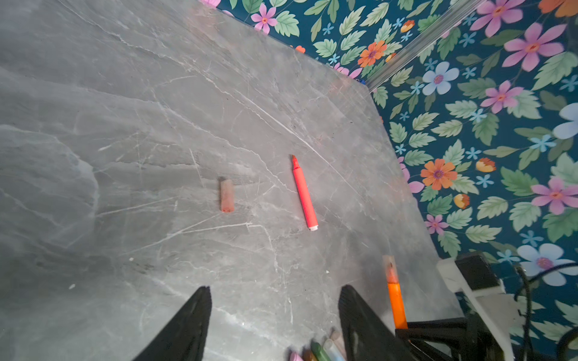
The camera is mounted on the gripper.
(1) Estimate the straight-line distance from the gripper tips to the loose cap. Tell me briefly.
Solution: The gap is 0.171 meters.
